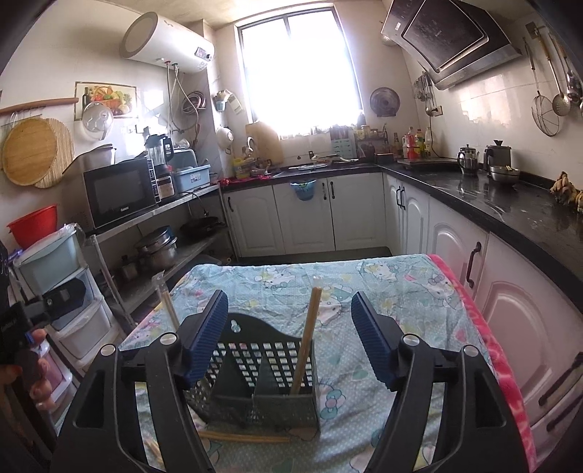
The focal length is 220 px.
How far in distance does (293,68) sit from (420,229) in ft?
6.62

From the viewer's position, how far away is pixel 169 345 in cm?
6.6

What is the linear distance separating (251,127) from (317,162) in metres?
0.75

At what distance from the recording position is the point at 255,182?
1664mm

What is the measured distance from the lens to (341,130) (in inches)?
74.27

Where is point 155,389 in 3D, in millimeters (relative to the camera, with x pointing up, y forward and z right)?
(-45, 46, -40)

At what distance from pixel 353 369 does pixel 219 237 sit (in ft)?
5.43

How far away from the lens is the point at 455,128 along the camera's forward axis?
3.570ft

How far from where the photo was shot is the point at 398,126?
1706 millimetres

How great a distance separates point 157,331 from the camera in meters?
0.44

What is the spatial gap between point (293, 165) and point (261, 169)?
1.172ft

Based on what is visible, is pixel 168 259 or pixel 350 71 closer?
pixel 168 259

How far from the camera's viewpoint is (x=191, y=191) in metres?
1.42

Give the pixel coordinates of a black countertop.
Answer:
[510, 207]

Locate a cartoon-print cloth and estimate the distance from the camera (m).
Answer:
(382, 291), 0.454 m

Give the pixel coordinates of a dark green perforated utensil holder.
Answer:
[262,367]

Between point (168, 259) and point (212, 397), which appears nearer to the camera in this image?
point (212, 397)

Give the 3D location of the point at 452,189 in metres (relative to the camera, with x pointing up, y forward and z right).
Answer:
(0.155, 0.542, 0.497)

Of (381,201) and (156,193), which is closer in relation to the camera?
(156,193)

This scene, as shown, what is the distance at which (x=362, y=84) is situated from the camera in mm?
1671
